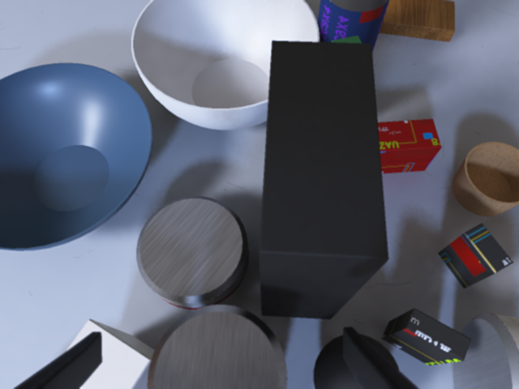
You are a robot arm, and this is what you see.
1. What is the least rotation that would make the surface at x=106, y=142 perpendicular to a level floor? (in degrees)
57°
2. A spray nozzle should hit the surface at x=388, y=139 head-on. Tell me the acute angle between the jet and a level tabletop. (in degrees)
90°
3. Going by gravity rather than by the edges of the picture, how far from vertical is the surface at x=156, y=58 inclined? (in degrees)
28°
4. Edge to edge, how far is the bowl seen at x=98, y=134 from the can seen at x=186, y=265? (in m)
0.02 metres
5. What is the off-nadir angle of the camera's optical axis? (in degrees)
25°
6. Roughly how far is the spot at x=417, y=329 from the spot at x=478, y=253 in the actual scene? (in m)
0.08 metres
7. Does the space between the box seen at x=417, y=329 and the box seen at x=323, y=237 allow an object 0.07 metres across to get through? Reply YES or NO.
NO
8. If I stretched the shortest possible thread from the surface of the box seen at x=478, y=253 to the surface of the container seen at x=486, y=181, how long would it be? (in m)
0.03 metres
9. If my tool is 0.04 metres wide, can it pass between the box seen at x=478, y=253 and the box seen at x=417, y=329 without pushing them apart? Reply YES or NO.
YES
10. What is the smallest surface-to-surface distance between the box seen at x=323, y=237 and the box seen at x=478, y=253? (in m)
0.09 metres
